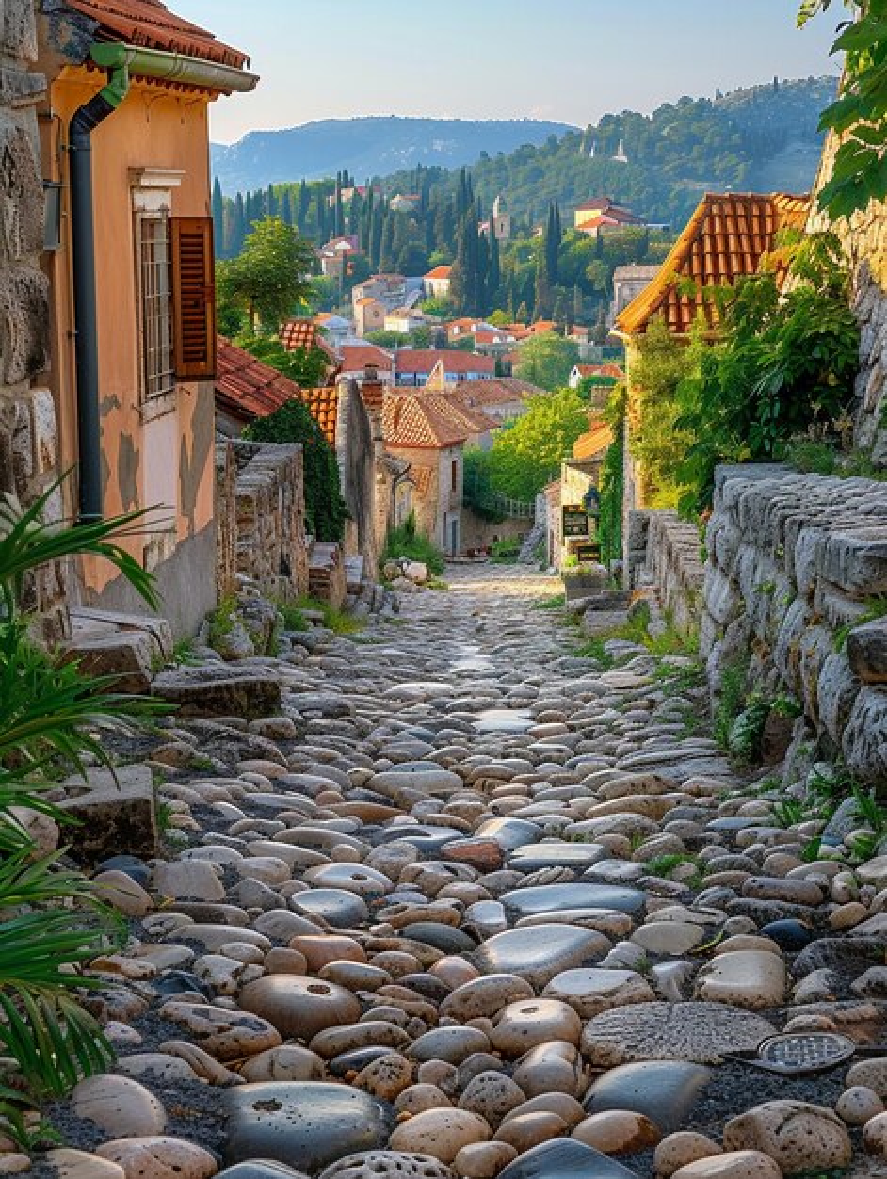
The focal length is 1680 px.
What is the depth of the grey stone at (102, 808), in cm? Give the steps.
Opposite edges: (58, 803), (156, 803)
True span ≈ 28.2 cm
Span in pixels = 156 − 58 = 98 px
Distance from the camera = focal length × true span / span in pixels = 1680 × 28.2 / 98 = 483.4 cm
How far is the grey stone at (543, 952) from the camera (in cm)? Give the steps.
Opposite edges: (476, 963), (610, 945)
True span ≈ 35.1 cm
Span in pixels = √((610 − 476)² + (963 − 945)²) = 135 px
Distance from the camera = focal length × true span / span in pixels = 1680 × 35.1 / 135 = 436.8 cm
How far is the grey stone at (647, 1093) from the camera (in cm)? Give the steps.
Opposite edges: (593, 1082), (693, 1109)
True span ≈ 20.5 cm
Span in pixels = √((693 − 593)² + (1109 − 1082)²) = 104 px
Distance from the camera = focal length × true span / span in pixels = 1680 × 20.5 / 104 = 331.2 cm
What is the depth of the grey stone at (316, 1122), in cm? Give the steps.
Opposite edges: (222, 1127), (391, 1127)
True span ≈ 32.2 cm
Span in pixels = 391 − 222 = 169 px
Distance from the camera = focal length × true span / span in pixels = 1680 × 32.2 / 169 = 320.1 cm
